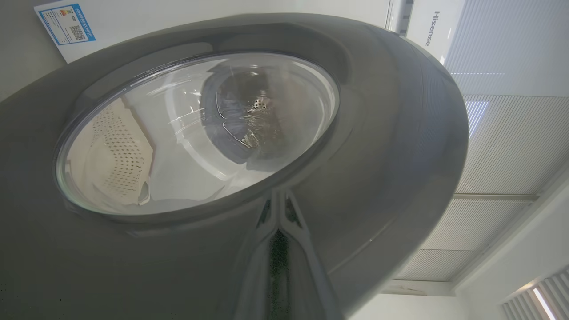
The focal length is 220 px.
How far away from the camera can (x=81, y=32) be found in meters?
0.414

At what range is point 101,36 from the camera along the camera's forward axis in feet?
1.359

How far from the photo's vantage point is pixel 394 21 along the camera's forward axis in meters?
0.344

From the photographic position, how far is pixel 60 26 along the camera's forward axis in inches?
16.20

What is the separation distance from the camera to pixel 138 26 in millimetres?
394

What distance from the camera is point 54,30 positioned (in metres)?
0.417

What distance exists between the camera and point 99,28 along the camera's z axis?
0.404 m

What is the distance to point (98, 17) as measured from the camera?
0.391m

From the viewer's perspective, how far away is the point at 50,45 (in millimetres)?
428
